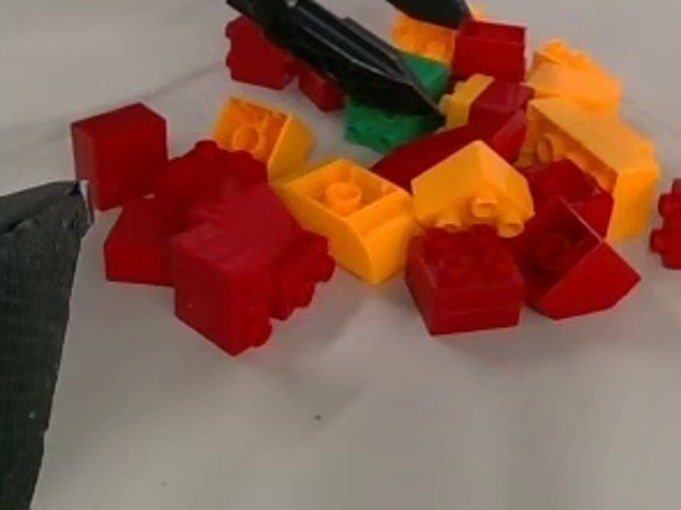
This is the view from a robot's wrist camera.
Check which of point column 504, row 361 and point column 222, row 506 is farther from the camera. Looking at point column 504, row 361 and point column 222, row 506, the one further back is point column 504, row 361.
Check which of point column 566, row 125 and point column 155, row 58 is farther from the camera. Looking at point column 566, row 125 and point column 155, row 58, the one further back is point column 155, row 58.
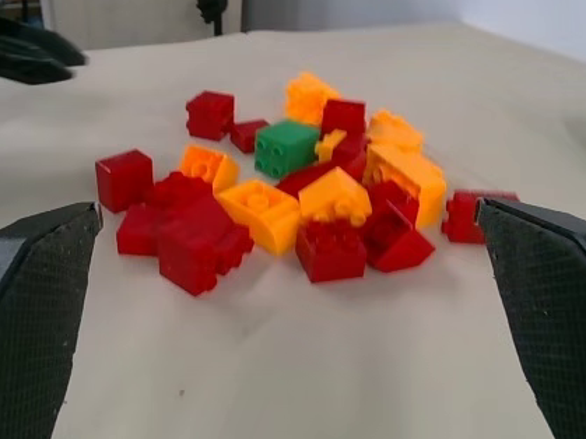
Check which of point column 350, row 185 and point column 146, row 399 is farther from the camera. Looking at point column 350, row 185 and point column 146, row 399, the one further back is point column 350, row 185.
Check which of point column 336, row 243 and point column 348, row 111 is farther from the camera. Looking at point column 336, row 243 and point column 348, row 111, the one further back is point column 348, row 111.
